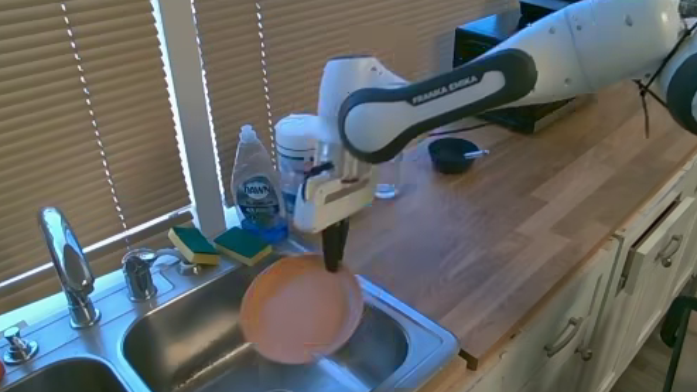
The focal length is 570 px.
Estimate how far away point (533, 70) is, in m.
0.678
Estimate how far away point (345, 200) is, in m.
0.904
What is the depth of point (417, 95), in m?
0.711
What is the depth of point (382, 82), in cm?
83.0
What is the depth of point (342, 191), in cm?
89.4
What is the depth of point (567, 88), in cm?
69.9
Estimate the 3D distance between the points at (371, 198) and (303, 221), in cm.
17.8
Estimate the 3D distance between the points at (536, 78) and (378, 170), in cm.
35.0
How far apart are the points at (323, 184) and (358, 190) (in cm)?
11.5
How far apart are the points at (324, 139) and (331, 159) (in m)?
0.032
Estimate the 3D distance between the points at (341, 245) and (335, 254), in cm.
1.8
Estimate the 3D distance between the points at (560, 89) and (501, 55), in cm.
8.9
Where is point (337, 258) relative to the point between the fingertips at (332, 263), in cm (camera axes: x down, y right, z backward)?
-1.2, 0.8, 1.7
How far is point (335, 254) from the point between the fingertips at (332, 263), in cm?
3.0
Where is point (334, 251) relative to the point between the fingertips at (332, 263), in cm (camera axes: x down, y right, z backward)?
-2.4, 0.3, 2.3
